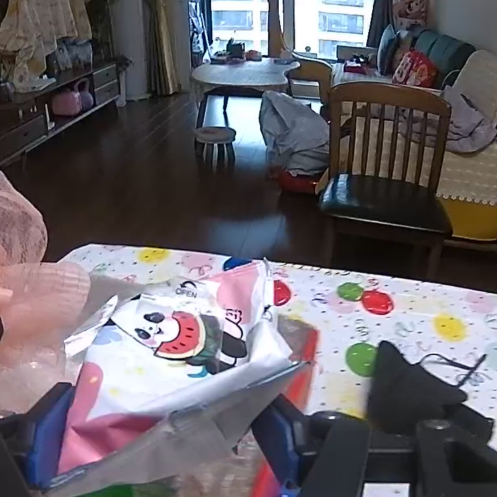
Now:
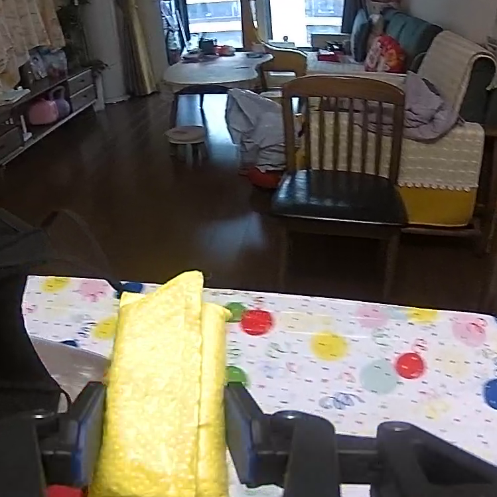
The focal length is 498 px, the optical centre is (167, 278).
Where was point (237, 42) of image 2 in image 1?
[263, 49]
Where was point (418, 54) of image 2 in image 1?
[451, 71]
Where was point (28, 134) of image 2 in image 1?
[51, 123]
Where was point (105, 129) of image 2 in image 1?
[125, 126]
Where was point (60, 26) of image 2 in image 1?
[87, 19]
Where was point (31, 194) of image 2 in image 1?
[54, 183]
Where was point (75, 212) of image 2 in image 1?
[100, 203]
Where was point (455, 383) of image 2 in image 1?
out of view
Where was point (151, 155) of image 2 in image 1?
[176, 153]
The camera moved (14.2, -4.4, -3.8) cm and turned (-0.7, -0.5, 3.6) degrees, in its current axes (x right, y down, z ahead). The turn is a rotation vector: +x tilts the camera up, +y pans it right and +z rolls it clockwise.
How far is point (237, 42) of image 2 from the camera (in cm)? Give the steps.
Same point in image 1: (263, 49)
Lens distortion: too large to triangulate
Depth ~ 422.9 cm
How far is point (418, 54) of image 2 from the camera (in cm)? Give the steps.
Same point in image 1: (451, 71)
Lens distortion: too large to triangulate
Depth ~ 222.9 cm
